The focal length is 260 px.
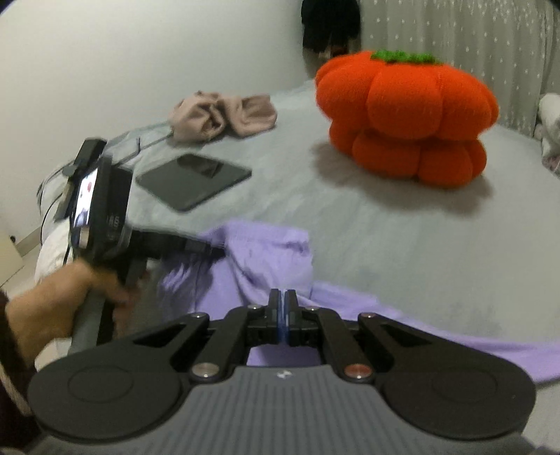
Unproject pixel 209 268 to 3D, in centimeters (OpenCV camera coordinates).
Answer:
(-9.1, 4.5, 31.4)

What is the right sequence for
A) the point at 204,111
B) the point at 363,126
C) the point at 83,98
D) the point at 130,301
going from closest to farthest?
the point at 130,301
the point at 363,126
the point at 204,111
the point at 83,98

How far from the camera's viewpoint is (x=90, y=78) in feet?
3.232

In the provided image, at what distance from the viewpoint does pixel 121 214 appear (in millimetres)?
195

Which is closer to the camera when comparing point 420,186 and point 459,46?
point 420,186

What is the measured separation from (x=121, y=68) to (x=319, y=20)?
1793 mm

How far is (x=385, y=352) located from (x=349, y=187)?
0.416 metres

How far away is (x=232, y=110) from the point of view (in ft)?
2.275

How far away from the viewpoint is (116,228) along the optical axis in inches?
7.43

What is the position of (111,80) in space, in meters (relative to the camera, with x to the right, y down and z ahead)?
(-1.007, -0.892, 1.096)

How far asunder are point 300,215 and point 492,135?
98.0 cm

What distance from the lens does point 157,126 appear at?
91.3cm

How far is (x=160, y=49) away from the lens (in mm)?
1227

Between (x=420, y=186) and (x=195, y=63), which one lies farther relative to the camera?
(x=195, y=63)

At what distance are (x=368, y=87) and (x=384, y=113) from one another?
2.03 inches

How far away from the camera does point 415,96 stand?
0.311 m

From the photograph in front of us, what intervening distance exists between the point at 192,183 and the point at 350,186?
30.5 centimetres

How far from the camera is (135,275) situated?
0.234 m

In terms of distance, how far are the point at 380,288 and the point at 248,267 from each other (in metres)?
0.153

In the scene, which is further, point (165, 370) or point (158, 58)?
point (158, 58)

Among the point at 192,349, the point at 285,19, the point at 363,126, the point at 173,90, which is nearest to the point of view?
the point at 192,349

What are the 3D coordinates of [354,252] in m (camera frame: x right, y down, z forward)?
(0.092, 0.026, 0.326)

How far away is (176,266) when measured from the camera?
31.0 cm
